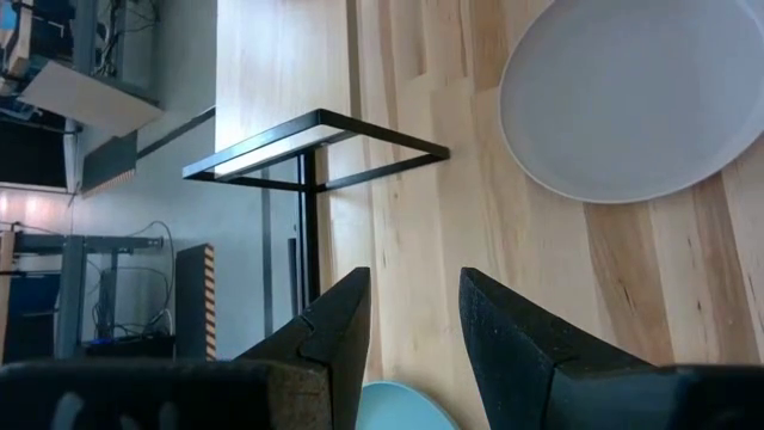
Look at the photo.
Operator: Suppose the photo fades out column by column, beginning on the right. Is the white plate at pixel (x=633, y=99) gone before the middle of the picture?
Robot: yes
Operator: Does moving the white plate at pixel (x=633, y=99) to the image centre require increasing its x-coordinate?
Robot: no
